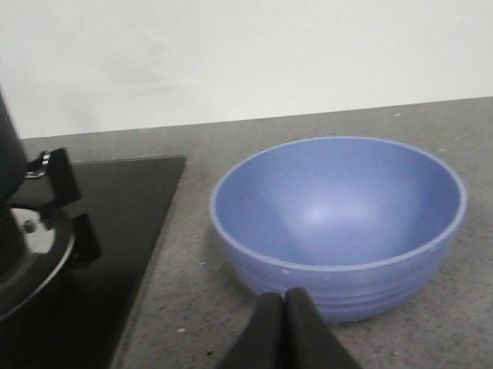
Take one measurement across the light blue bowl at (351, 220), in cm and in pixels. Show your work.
True size ≈ 14.6 cm
Edges: (223, 177), (441, 261)
Apparent size = √((441 − 223)² + (261 − 177)²) = 234 px
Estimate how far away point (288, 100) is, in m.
0.582
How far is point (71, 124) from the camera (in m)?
0.562
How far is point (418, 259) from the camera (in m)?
0.213
